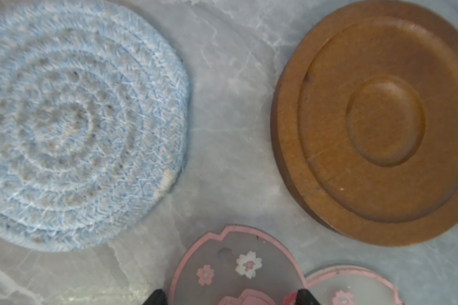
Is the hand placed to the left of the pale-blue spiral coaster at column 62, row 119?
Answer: no
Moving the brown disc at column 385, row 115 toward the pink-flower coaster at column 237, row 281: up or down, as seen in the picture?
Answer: down
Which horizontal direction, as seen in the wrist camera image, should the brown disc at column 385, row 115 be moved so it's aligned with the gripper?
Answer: left
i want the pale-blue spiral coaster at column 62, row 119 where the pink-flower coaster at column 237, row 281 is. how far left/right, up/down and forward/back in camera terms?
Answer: 3.0 in right, 2.8 in down and 0.4 in forward
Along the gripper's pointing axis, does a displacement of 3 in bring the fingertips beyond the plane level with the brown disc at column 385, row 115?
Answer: yes
